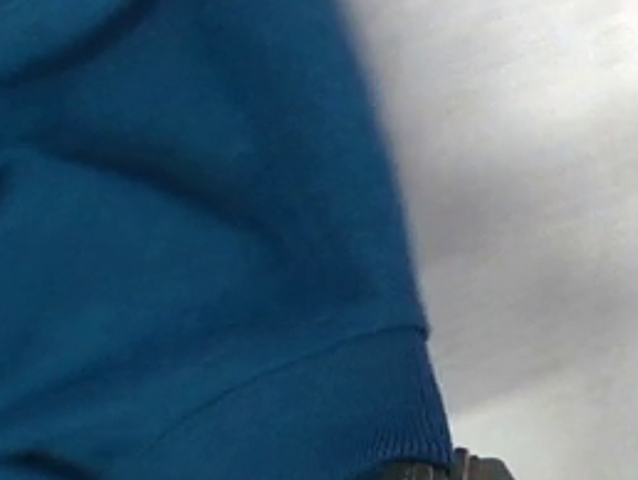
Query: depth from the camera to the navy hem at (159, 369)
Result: About 207 millimeters
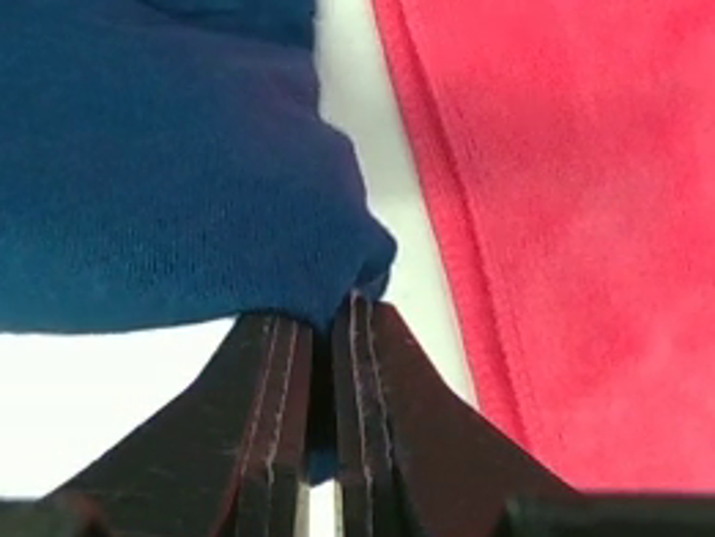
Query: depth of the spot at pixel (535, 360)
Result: About 317 millimeters
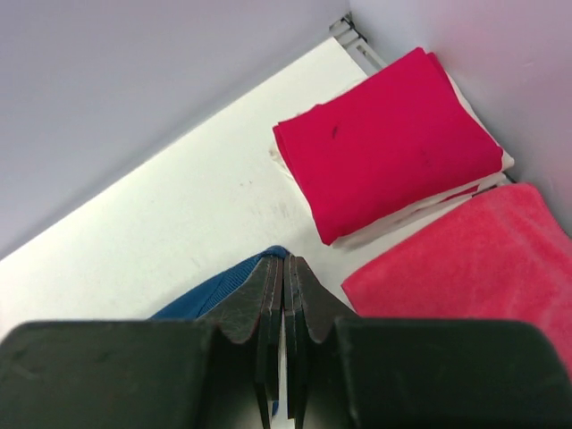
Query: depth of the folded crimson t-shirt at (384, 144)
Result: About 463 millimeters
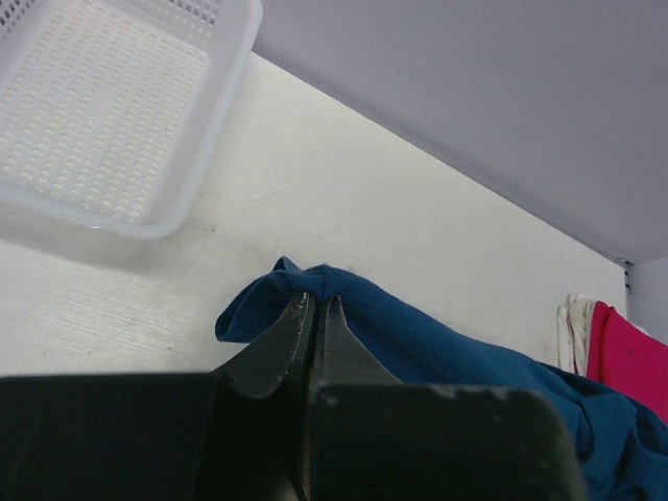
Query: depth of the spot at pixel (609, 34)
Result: About 466 millimeters
